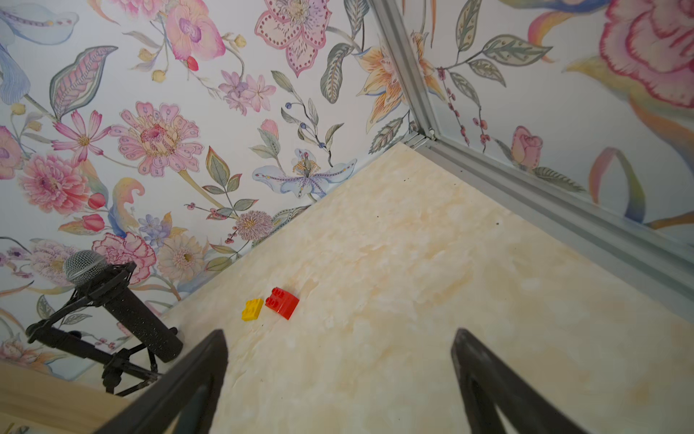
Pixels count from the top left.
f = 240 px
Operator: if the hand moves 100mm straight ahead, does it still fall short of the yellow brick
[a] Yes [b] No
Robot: a
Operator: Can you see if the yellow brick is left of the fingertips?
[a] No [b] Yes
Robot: b
